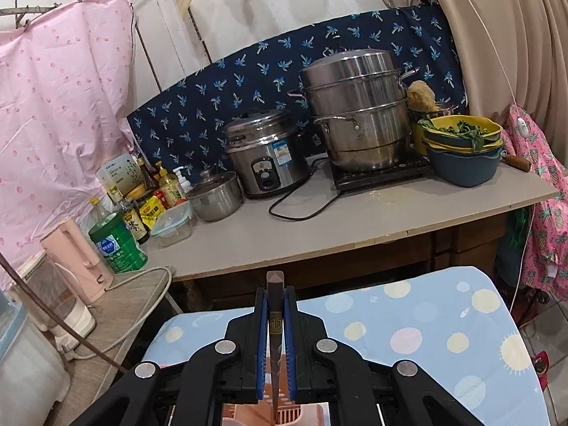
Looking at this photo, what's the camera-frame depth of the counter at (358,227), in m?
0.548
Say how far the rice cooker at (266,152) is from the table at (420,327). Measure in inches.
24.5
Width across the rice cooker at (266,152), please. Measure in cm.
22.9
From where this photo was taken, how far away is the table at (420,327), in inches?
12.7
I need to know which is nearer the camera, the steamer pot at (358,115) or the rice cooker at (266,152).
steamer pot
